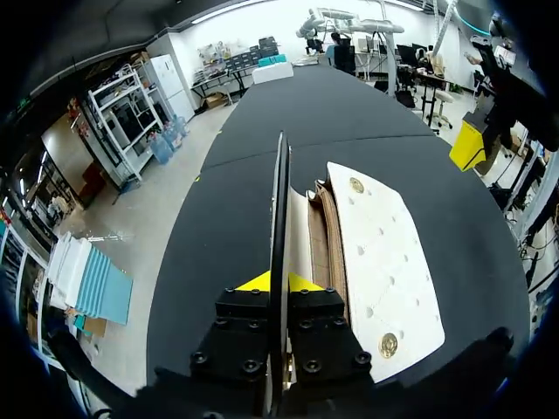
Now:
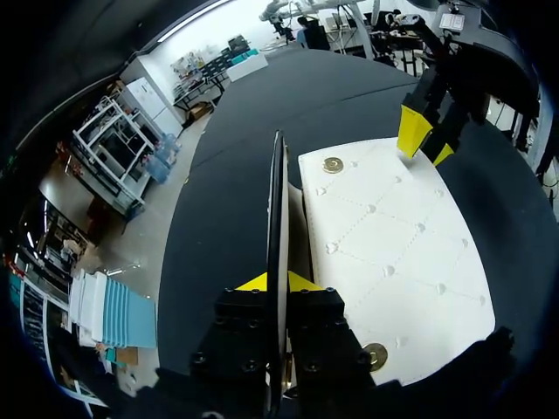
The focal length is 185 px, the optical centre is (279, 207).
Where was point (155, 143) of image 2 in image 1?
[165, 123]
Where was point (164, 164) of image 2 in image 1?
[169, 146]
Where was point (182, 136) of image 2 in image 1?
[192, 122]
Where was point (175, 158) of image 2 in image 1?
[180, 142]
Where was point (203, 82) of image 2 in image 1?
[225, 74]
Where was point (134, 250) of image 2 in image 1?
[121, 222]
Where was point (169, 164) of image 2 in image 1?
[173, 147]
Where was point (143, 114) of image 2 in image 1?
[160, 91]
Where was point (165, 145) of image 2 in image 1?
[174, 127]
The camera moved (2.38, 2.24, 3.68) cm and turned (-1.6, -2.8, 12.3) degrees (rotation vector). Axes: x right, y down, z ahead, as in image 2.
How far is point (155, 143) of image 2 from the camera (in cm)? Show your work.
In image 1: (165, 123)
Lens distortion: too large to triangulate
Estimated depth ≈ 304.8 cm
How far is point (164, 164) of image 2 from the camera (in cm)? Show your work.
In image 1: (169, 146)
Lens distortion: too large to triangulate
Estimated depth ≈ 273.0 cm
